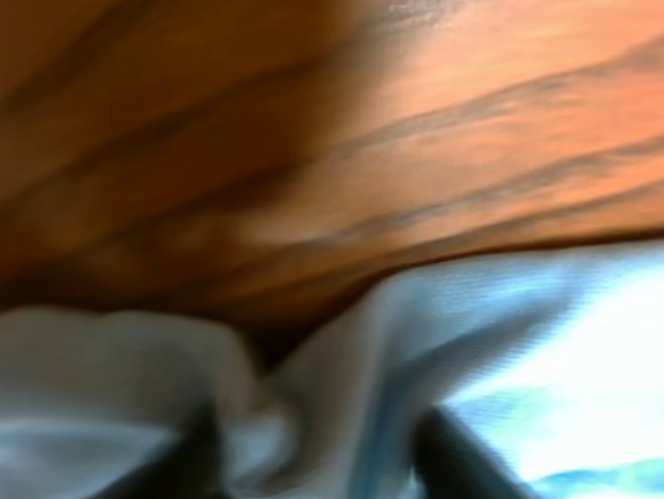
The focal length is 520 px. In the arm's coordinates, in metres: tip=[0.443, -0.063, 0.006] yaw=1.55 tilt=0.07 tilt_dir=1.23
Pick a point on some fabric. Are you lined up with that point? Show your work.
Fabric: pixel (575, 385)
Going straight down, the gripper lands at: (326, 424)
Offset right in the image ≈ 0.048 m
Offset up in the image ≈ 0.003 m
Image right, in the arm's axes = (cos(yaw), sin(yaw)) = (cos(1.55), sin(1.55)) = (0.021, 1.000)
Image up, in the arm's axes = (-sin(yaw), cos(yaw)) = (-1.000, 0.021)
Move = offset right × image right + offset up × image up = 0.048 × (0.021, 1.000) + 0.003 × (-1.000, 0.021) = (-0.002, 0.048) m
Goal = tip + move = (0.443, -0.063) + (-0.002, 0.048) = (0.441, -0.015) m
Length of the move = √((-0.002)² + 0.048²) = 0.048 m
Lined up (within 0.02 m)? 0.048 ≥ 0.02, so no
